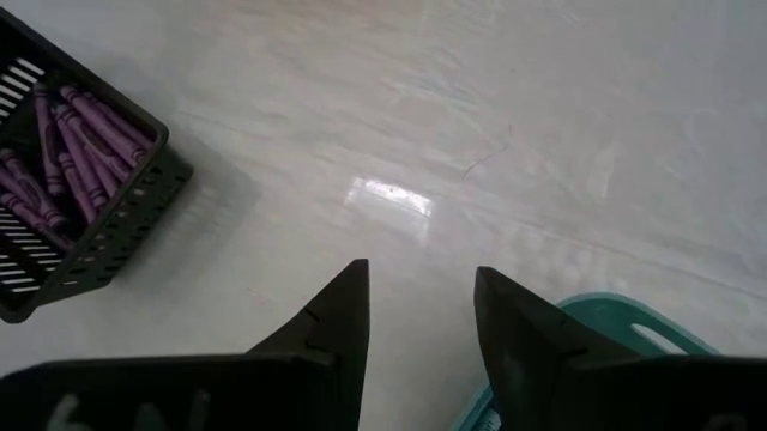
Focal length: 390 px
| remaining fingertip advance to the teal basket at (608,311) (millimeters) | 34 |
| distance, fingertips to the crayon at (54,178) (millimeters) | 253 |
| the teal basket at (608,311) horizontal side vs hand | right |
